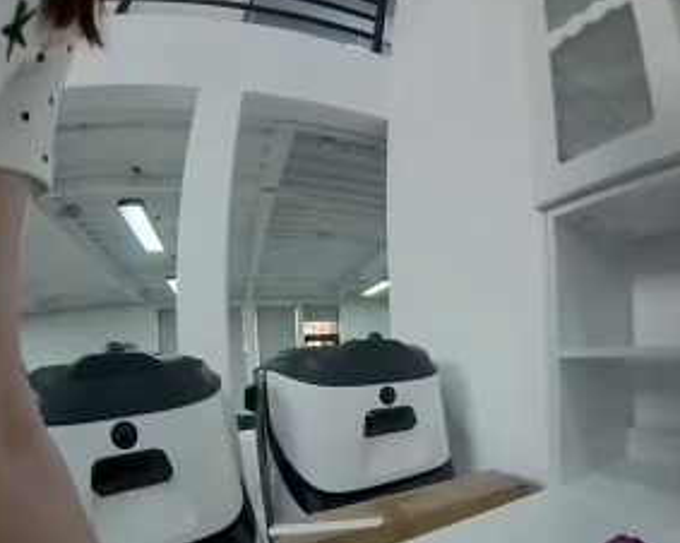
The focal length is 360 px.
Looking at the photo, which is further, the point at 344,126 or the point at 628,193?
the point at 344,126

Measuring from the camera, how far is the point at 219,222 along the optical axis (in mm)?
1815

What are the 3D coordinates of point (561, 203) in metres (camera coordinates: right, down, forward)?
(0.338, -0.132, 0.533)

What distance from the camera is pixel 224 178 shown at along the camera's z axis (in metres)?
1.869

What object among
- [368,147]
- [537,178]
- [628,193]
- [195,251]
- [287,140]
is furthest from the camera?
[368,147]

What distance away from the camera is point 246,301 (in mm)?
6934

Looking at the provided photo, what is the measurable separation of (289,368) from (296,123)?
166.4 cm

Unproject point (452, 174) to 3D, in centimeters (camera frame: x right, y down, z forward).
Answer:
(39.1, -37.6, 137.0)

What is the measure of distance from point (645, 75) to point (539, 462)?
2.915ft

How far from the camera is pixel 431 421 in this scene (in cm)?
102.9

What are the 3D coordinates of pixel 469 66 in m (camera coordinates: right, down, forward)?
(0.414, -0.807, 1.348)

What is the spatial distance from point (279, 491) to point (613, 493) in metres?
0.919

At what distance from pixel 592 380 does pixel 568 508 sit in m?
0.243

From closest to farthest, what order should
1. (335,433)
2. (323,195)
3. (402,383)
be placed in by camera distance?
(335,433) → (402,383) → (323,195)

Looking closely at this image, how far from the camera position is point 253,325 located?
23.291 ft

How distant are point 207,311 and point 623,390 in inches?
63.72

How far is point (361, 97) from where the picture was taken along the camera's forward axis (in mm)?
2177

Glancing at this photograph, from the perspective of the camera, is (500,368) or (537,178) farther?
(500,368)

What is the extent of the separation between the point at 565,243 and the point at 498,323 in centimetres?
51.1

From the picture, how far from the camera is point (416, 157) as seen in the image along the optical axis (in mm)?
1725

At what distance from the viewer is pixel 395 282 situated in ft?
6.060

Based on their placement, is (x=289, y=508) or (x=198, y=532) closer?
(x=198, y=532)

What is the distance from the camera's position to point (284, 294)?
21.943 ft
